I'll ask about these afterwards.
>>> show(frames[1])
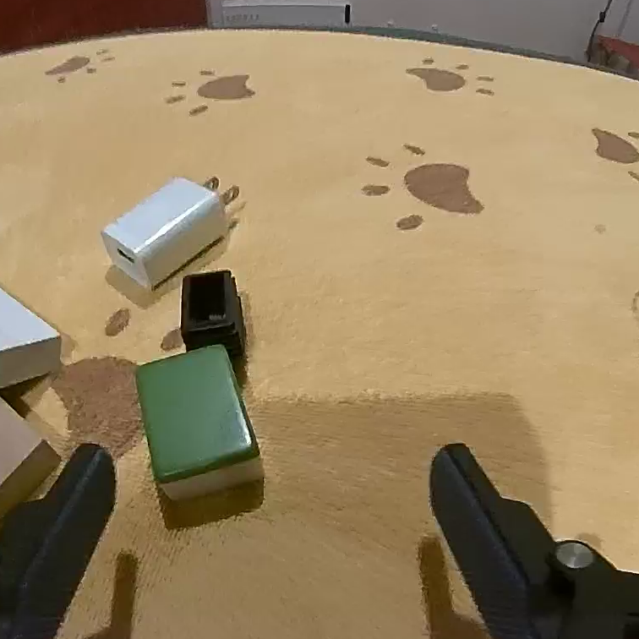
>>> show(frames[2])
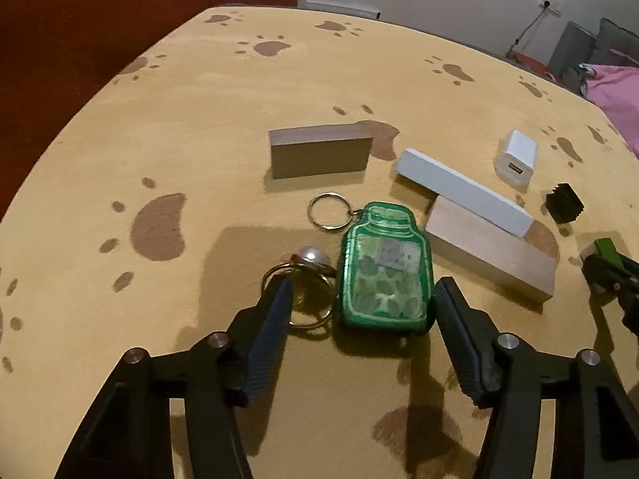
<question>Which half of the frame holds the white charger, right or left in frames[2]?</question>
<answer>right</answer>
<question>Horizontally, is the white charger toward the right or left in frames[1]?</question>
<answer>left</answer>
